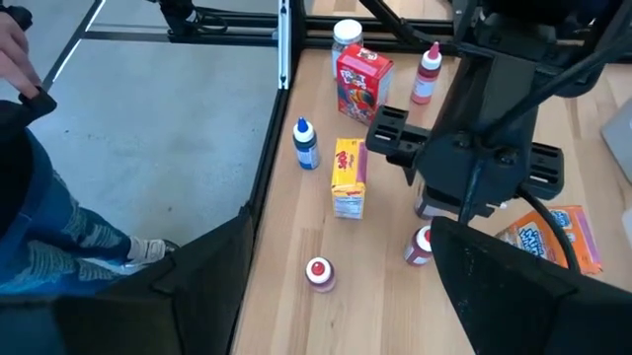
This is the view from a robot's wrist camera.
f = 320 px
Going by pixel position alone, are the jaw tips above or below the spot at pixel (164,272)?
The jaw tips appear above the spot at pixel (164,272) in the image.
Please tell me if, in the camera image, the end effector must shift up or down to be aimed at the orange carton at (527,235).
Down, toward the orange carton at (527,235).
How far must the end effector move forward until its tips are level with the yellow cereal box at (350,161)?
27.2 cm from the fingertips.
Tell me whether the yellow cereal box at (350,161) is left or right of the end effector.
Right.
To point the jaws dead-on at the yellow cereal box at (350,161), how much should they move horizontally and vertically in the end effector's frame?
The gripper should go 3.1 cm right and 6.4 cm down.
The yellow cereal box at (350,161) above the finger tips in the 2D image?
Yes.
